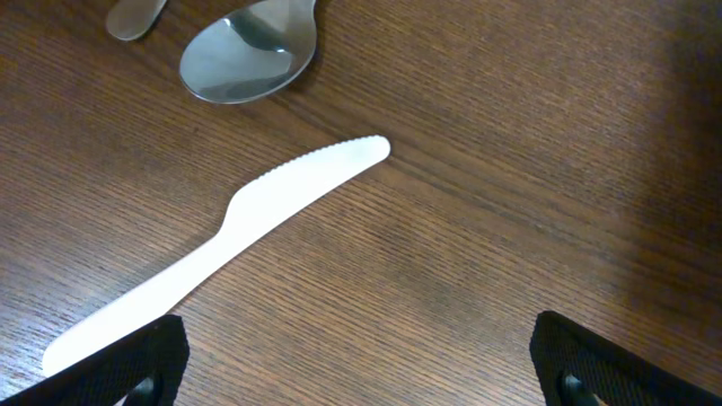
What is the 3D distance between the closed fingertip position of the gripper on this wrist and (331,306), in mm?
67

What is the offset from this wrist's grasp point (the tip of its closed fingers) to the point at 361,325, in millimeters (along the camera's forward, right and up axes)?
(64, 0, -19)

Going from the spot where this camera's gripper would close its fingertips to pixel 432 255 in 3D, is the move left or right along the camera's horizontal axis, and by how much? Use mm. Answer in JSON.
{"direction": "right", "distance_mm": 31}

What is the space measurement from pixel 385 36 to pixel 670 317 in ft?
0.58

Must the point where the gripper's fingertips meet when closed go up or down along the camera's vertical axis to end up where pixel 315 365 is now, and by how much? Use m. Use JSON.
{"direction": "down", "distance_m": 0.037}

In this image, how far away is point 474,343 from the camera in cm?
15.8

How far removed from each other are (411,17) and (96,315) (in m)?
0.19

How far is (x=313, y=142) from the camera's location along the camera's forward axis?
6.46 inches

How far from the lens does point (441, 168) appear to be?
0.534ft

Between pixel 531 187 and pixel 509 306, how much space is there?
5.3cm

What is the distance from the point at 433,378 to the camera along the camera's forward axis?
6.20 inches

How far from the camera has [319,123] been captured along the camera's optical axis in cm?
16.5

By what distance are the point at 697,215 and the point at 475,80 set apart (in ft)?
0.38

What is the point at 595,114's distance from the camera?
16.4 cm

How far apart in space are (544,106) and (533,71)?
17 millimetres

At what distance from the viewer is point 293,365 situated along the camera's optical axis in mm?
158

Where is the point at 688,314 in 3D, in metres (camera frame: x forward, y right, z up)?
(0.158, 0.142, -0.048)

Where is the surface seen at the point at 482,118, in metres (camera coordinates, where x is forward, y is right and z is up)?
(0.164, 0.054, 0.038)

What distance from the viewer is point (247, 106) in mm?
165

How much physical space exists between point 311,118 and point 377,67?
0.04m

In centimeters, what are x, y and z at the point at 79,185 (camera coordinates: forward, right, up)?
(16.4, -12.8, 0.8)

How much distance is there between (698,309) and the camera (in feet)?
0.52
